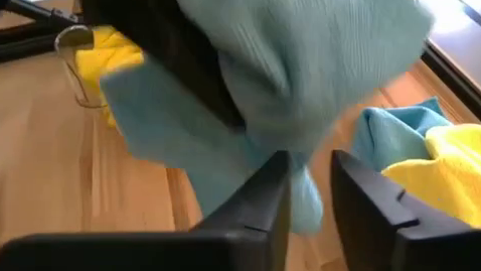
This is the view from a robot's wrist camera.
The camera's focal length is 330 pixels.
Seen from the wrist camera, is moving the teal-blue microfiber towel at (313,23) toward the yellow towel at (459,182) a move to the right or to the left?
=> right
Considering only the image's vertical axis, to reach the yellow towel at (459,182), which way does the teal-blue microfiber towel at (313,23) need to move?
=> down
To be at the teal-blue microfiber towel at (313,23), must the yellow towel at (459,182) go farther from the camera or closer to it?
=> closer
